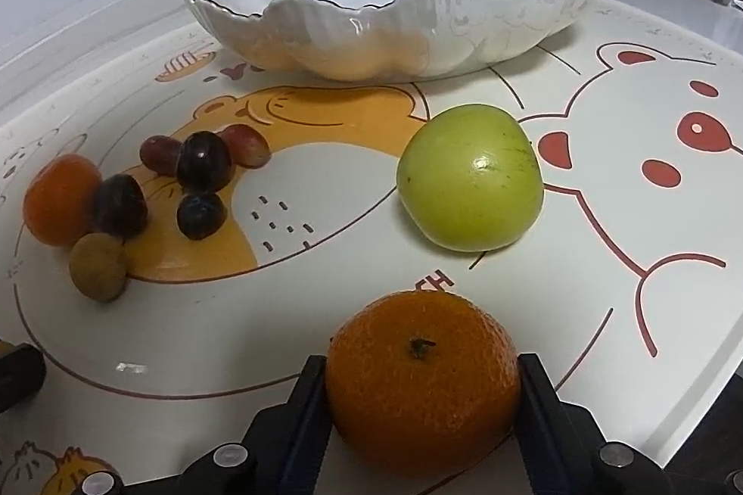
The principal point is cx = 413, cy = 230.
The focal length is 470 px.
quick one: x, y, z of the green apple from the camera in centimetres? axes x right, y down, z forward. (1.5, -1.7, 13.7)
